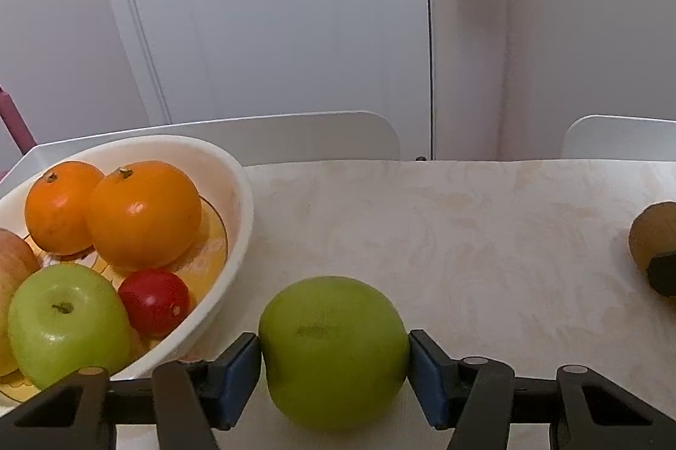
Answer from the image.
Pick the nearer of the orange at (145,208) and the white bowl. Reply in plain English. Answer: It's the orange.
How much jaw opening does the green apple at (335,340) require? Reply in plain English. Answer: Approximately 4.5cm.
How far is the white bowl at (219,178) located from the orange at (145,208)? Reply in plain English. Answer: Best guess: 5.6cm.
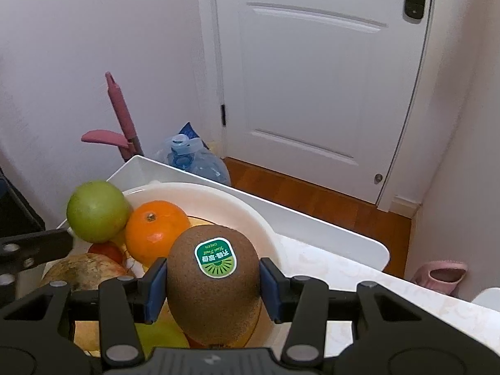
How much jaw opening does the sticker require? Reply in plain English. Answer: Approximately 1.6cm.
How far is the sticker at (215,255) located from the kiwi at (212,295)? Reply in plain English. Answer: Best guess: 1.7cm.
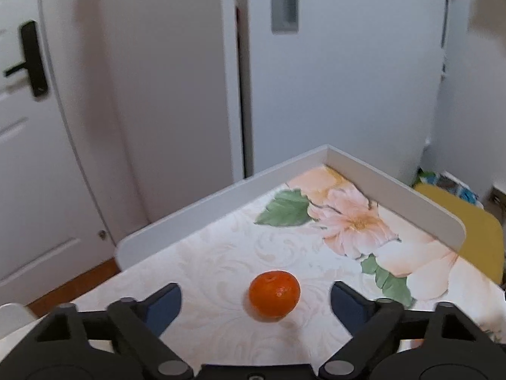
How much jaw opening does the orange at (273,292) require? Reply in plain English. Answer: Approximately 3.8cm.
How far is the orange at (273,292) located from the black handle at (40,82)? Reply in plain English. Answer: Best guess: 99.3cm.
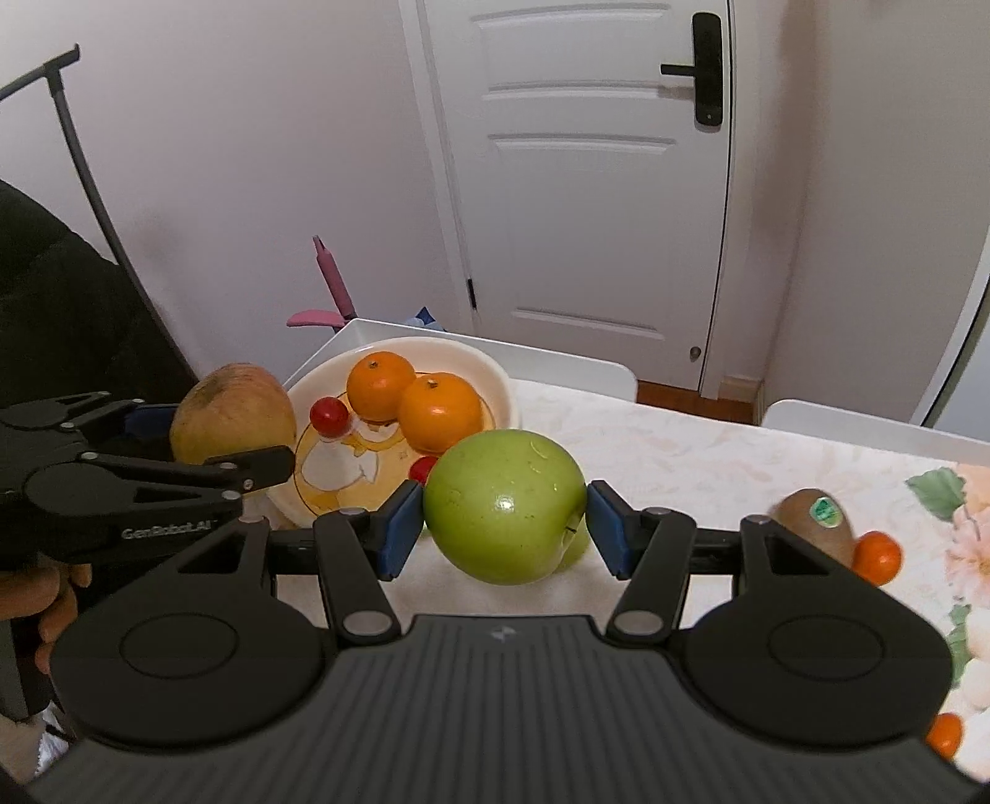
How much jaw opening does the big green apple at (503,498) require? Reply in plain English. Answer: Approximately 4.6cm.
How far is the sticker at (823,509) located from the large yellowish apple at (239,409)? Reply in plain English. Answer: Best guess: 32.1cm.
